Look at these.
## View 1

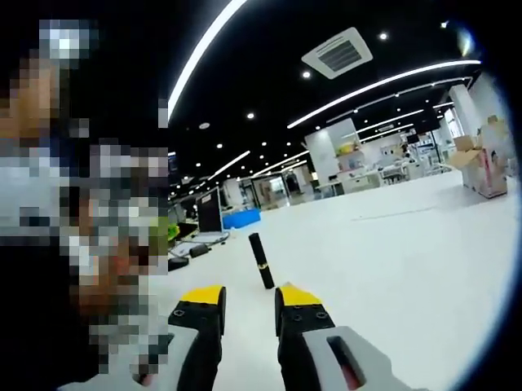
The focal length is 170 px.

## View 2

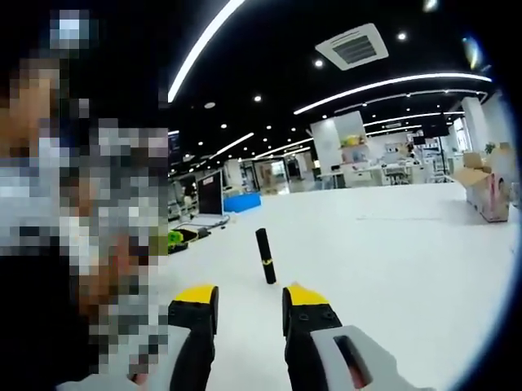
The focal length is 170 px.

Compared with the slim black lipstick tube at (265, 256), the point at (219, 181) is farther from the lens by 572 mm.
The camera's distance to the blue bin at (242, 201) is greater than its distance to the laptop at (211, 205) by 154 mm.
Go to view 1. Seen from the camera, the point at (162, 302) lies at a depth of 287 mm.
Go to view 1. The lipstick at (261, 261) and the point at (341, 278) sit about 133 mm from each other.
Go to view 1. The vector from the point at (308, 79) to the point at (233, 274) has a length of 3581 mm.
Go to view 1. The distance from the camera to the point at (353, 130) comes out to 3265 mm.
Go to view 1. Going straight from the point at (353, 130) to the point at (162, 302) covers 4357 mm.
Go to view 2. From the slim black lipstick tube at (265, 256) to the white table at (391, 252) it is 246 mm.
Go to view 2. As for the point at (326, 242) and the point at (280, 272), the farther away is the point at (326, 242).
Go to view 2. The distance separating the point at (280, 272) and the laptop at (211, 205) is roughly 700 mm.
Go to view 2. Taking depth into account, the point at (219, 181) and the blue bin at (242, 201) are 282 mm apart.
